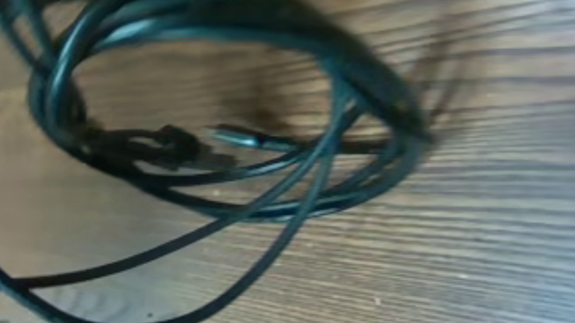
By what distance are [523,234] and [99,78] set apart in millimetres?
246

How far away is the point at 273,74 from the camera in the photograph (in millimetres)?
267

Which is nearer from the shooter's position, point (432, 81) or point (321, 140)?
point (432, 81)

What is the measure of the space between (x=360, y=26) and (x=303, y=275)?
124mm

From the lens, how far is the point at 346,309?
281 mm

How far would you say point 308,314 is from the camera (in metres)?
0.30

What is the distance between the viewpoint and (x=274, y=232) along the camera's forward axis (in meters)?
0.29

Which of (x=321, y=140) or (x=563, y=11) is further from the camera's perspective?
(x=321, y=140)

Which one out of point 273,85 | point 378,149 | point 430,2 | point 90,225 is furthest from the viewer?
point 90,225

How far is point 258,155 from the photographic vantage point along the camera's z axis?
11.19 inches

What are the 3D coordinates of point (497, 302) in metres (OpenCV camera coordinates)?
(0.078, 0.053, 0.237)

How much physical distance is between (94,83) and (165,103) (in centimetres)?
6.5

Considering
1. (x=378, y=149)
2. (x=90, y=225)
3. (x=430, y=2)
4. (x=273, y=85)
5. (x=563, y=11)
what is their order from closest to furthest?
(x=563, y=11) → (x=430, y=2) → (x=378, y=149) → (x=273, y=85) → (x=90, y=225)

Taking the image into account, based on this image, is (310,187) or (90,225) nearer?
(310,187)

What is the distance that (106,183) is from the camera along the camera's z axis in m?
0.37

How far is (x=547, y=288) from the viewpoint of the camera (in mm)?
224

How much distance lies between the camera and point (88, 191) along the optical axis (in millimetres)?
388

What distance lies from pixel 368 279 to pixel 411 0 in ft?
0.40

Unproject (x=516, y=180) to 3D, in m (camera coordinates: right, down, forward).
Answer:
(0.079, 0.006, 0.219)

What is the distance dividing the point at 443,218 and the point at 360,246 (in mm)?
42

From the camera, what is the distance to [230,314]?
0.33 metres

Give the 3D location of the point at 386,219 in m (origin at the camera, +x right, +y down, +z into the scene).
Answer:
(0.040, 0.024, 0.255)
